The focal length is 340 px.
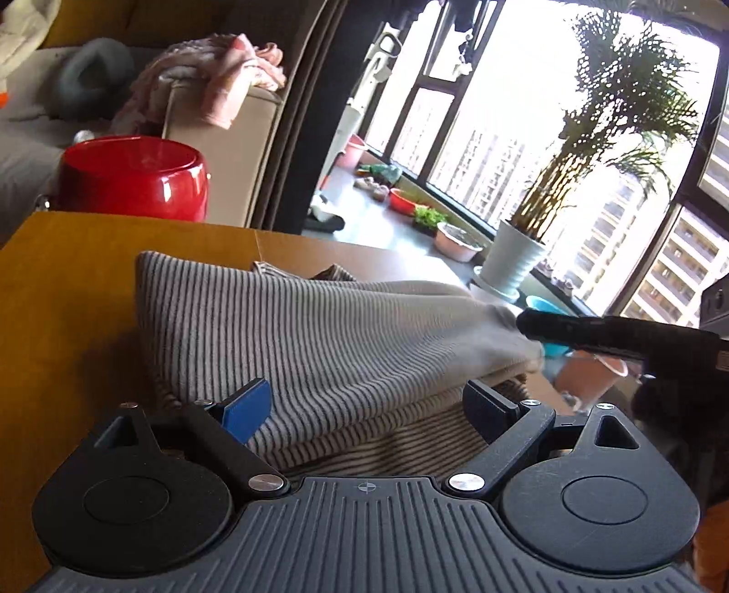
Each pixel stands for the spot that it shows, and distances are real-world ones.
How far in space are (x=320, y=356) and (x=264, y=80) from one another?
74.8 centimetres

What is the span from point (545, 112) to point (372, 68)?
131.2 centimetres

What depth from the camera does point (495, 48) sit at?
6.927 feet

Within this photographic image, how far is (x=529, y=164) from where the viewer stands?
2090 millimetres

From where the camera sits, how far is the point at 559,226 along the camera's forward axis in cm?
184.9

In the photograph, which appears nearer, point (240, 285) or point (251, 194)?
point (240, 285)

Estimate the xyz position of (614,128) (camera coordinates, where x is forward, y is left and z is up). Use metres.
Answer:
(1.281, -1.323, 0.922)

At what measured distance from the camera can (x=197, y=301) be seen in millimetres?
144

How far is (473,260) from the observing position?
86.65 inches

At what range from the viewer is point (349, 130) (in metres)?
1.566

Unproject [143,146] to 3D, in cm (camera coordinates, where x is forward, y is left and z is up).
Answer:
(39.6, 33.6, 23.4)

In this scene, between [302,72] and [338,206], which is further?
[338,206]

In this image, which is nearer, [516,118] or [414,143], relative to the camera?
[516,118]

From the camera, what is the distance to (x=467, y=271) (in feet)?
6.720

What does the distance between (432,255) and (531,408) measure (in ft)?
6.826

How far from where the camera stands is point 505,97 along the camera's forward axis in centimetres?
215.9

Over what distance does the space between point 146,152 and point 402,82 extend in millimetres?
3577

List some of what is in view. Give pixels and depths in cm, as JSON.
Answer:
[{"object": "sweater", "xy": [319, 338], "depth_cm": 16.2}]
